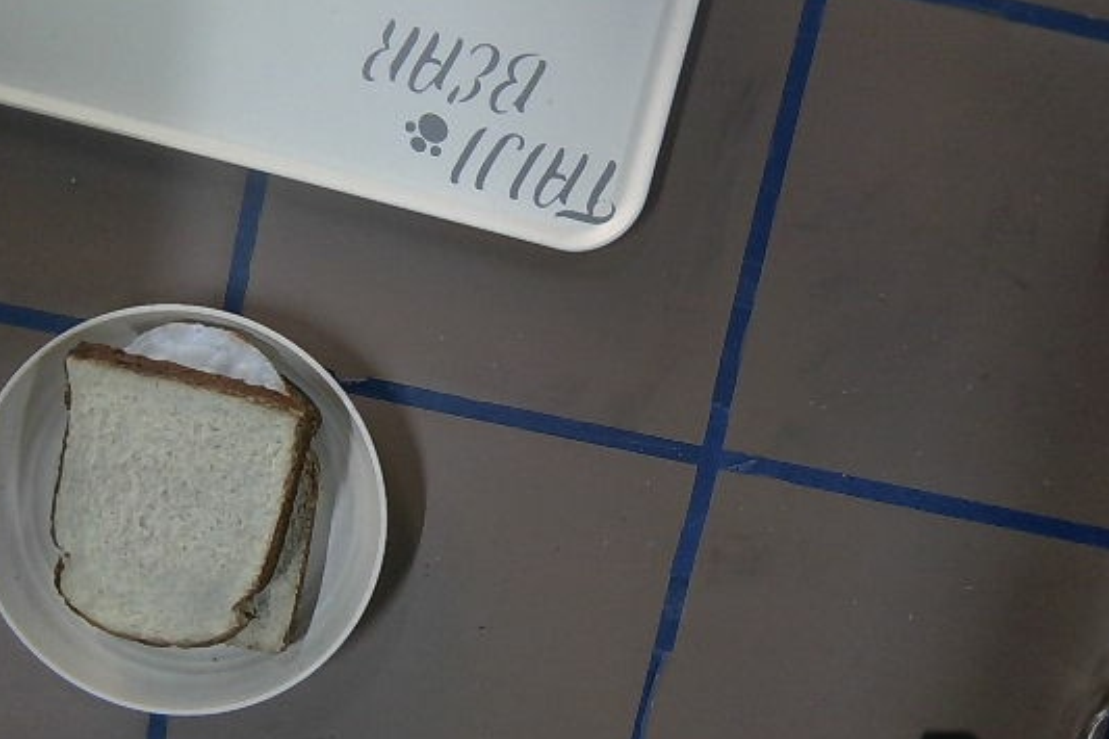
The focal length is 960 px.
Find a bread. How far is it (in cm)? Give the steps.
Position in the image: (179, 471)
Edge pixels: (58, 478), (285, 531)
Size in the image = √((285 − 58)² + (531 − 478)²) = 233 px
Real size ≈ 10.7 cm
Distance from the camera = focal length × real size / size in the image = 960 × 10.7 / 233 = 44.1 cm
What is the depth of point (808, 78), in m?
0.460
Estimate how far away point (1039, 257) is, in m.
0.469
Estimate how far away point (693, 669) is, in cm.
49.3
